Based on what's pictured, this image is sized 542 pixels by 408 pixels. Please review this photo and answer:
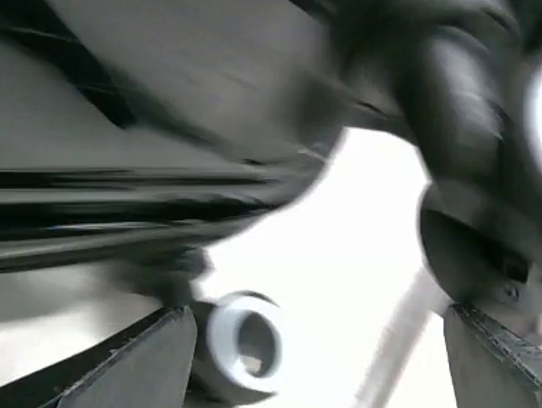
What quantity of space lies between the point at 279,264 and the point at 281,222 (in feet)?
0.098

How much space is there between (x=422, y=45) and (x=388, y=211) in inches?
11.70

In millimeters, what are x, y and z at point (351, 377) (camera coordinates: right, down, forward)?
(48, 106, 334)

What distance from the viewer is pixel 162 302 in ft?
0.945

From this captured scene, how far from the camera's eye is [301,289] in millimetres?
346

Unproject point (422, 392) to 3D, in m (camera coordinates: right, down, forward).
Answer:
(0.101, 0.126, 0.358)

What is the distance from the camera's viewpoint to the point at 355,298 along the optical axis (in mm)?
367

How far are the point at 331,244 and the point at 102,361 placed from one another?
28.4cm

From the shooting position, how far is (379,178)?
1.443 ft

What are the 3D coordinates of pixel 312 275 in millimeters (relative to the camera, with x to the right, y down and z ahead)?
(26, 46, 356)

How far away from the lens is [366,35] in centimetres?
14.2

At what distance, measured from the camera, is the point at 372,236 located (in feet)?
1.324

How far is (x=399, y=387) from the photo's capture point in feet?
1.148

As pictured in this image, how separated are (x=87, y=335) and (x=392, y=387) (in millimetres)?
191

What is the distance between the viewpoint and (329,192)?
0.400 metres

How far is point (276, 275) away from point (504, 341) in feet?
0.789

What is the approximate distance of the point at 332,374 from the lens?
32.7cm
